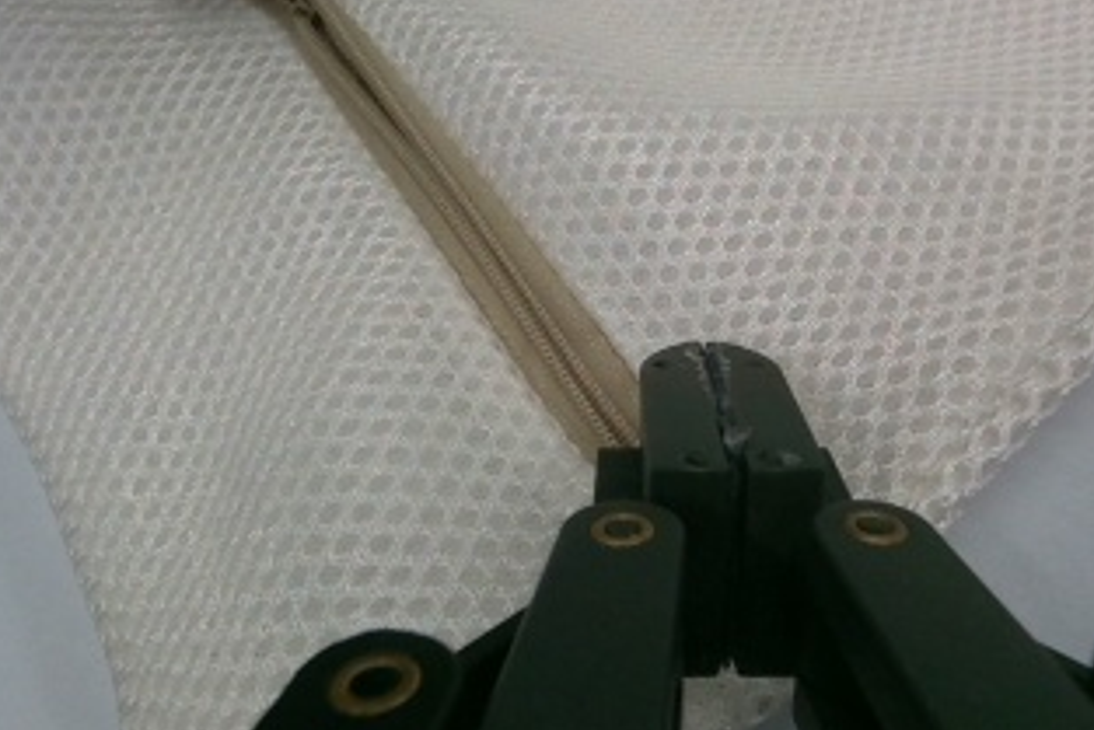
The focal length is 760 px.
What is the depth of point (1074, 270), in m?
0.098
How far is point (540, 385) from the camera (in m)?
0.097
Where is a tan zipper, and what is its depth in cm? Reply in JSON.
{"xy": [571, 361], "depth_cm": 9.9}
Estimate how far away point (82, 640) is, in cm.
11.1
